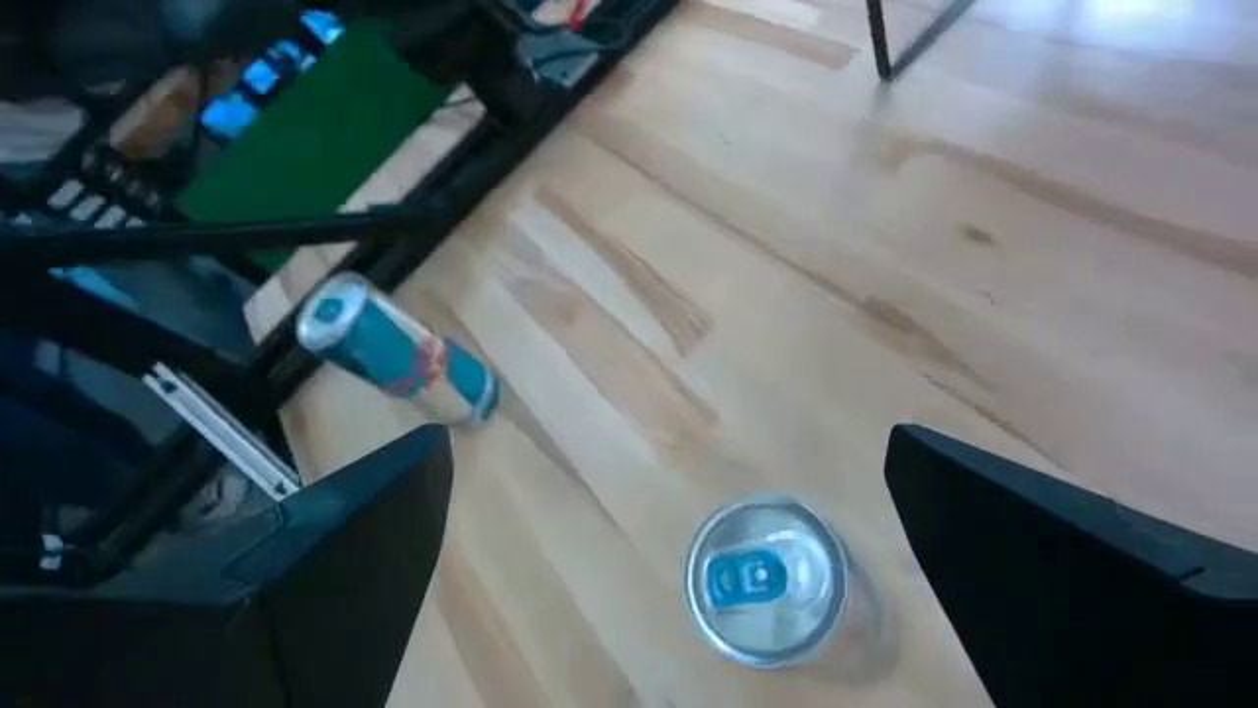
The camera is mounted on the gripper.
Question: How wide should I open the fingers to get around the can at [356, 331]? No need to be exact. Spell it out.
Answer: Forty-seven millimetres

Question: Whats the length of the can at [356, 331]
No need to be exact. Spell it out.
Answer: One hundred thirty-eight millimetres

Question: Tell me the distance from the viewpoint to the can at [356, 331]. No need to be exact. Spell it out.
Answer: Three hundred sixty-six millimetres

